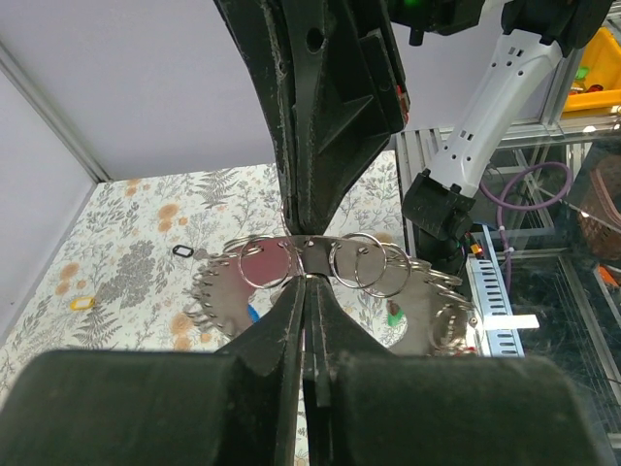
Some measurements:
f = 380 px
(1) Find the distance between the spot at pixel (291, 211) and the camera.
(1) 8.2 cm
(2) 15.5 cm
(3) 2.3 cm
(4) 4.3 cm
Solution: 2
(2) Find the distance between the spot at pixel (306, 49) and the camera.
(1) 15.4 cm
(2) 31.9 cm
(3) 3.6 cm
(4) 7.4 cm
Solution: 1
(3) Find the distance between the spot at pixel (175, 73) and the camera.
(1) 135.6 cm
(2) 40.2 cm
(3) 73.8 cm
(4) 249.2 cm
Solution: 3
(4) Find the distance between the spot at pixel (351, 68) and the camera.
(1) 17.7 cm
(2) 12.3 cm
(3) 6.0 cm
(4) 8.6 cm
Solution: 1
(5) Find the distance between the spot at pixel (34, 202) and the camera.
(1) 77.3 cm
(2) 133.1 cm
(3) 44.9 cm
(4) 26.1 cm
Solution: 1
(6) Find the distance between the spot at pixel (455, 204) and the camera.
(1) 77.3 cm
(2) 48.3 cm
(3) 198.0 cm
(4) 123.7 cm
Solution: 2
